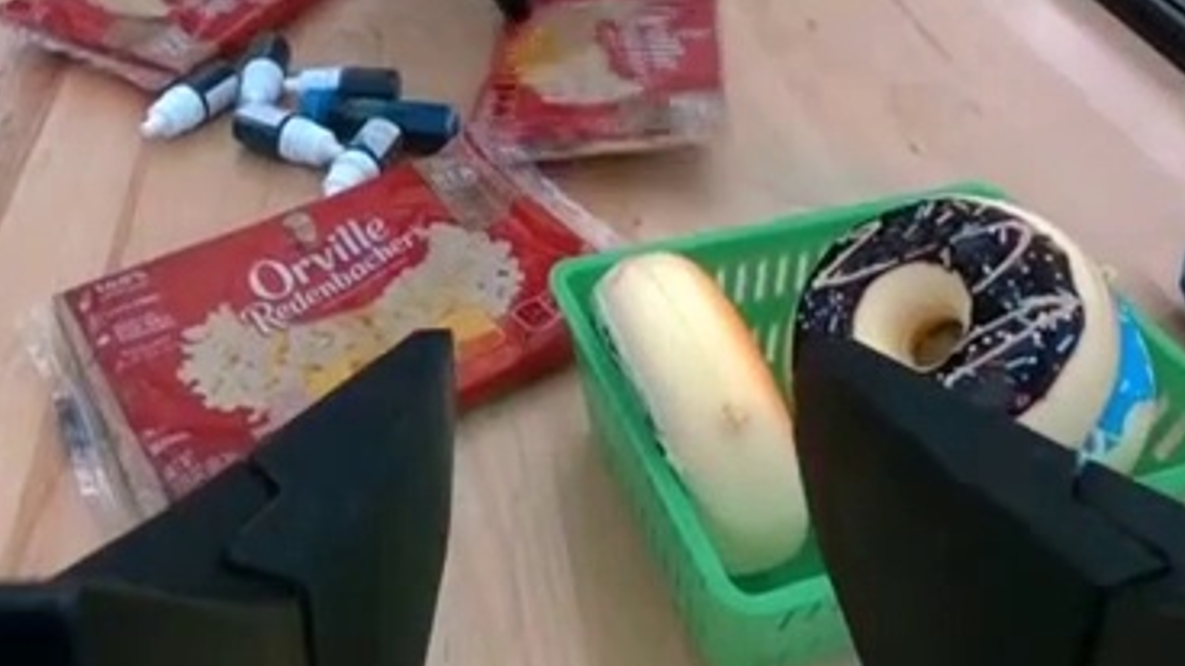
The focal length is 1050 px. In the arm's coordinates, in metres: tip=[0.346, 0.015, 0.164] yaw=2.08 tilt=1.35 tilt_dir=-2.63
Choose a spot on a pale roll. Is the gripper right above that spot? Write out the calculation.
Pale roll: at (710, 397)
Going straight down, the gripper lands: below the picture
Error right in the picture: about 0.031 m
Error up in the picture: about 0.085 m
Picture right, in the arm's axes = (cos(yaw), sin(yaw)) = (cos(2.08), sin(2.08)) = (-0.487, 0.873)
Picture up, in the arm's axes = (-sin(yaw), cos(yaw)) = (-0.873, -0.487)
Move = error right * picture right + error up * picture up = 0.031 * (-0.487, 0.873) + 0.085 * (-0.873, -0.487) = (-0.089, -0.014) m
Goal = tip + move = (0.346, 0.015) + (-0.089, -0.014) = (0.257, 0.001) m
Length of the move = sqrt((-0.089)^2 + (-0.014)^2) = 0.090 m
Lined up (within 0.02 m)? 0.090 >= 0.02, so no
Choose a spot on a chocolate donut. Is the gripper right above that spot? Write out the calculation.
Chocolate donut: at (974, 307)
Going straight down, the gripper lands: below the picture
Error right in the picture: about 0.099 m
Error up in the picture: about 0.114 m
Picture right, in the arm's axes = (cos(yaw), sin(yaw)) = (cos(2.08), sin(2.08)) = (-0.487, 0.873)
Picture up, in the arm's axes = (-sin(yaw), cos(yaw)) = (-0.873, -0.487)
Move = error right * picture right + error up * picture up = 0.099 * (-0.487, 0.873) + 0.114 * (-0.873, -0.487) = (-0.148, 0.031) m
Goal = tip + move = (0.346, 0.015) + (-0.148, 0.031) = (0.198, 0.046) m
Length of the move = sqrt((-0.148)^2 + 0.031^2) = 0.151 m
Lined up (within 0.02 m)? 0.151 >= 0.02, so no
